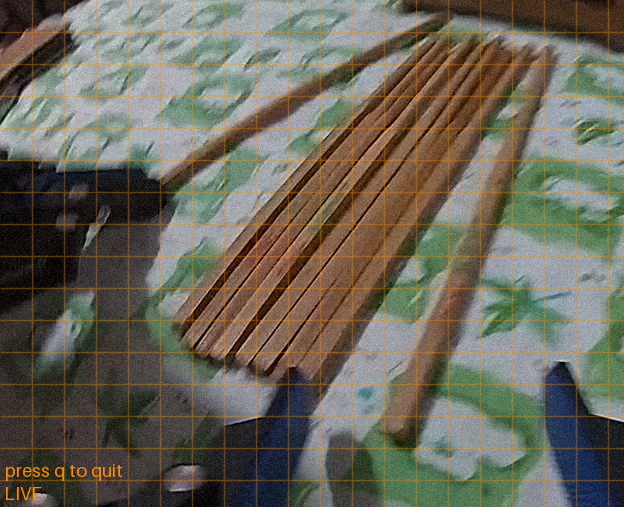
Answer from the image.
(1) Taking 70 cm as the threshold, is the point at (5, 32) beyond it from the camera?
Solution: yes
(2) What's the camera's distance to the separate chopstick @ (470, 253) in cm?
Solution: roughly 16.1 cm
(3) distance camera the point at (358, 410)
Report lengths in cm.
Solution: roughly 13.7 cm
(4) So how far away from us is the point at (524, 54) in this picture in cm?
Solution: roughly 23.3 cm
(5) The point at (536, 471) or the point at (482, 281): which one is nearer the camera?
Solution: the point at (536, 471)
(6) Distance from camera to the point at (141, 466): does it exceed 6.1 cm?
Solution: yes
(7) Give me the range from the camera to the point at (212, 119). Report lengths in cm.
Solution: roughly 25.6 cm
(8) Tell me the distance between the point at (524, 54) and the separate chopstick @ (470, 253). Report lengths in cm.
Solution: roughly 13.5 cm
